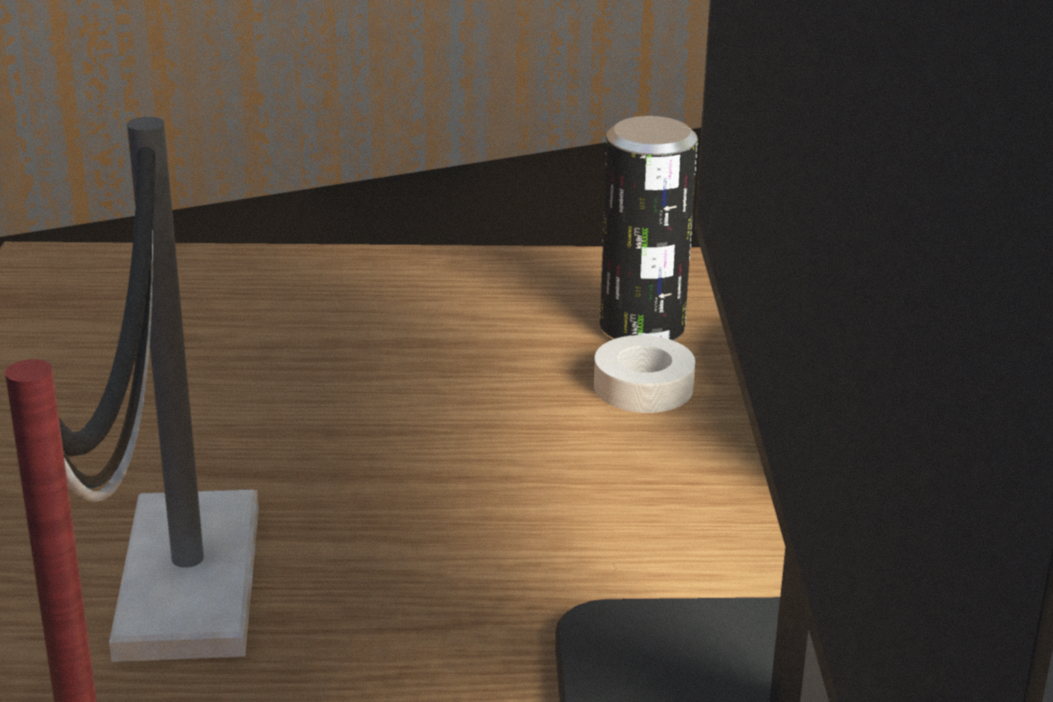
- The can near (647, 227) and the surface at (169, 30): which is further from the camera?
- The surface at (169, 30).
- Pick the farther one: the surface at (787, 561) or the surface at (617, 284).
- The surface at (617, 284).
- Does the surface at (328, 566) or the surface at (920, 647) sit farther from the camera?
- The surface at (328, 566).
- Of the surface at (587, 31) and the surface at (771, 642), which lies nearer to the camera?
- The surface at (771, 642).
